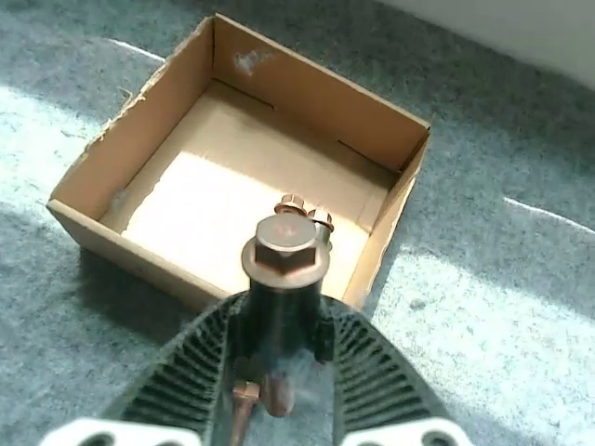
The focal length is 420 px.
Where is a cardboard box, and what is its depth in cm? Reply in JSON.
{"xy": [240, 123], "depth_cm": 29.4}
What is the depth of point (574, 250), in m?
0.31
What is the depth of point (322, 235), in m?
0.25
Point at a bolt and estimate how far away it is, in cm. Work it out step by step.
Position in the image: (292, 203)
Opposite edges: (278, 203), (303, 205)
Span in the image = √((303 − 278)² + (205 − 203)²) = 25 px
Actual span ≈ 1.5 cm
Depth = focal length × actual span ÷ span in the image = 420 × 1.5 ÷ 25 = 25.2 cm
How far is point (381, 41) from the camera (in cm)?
36.0
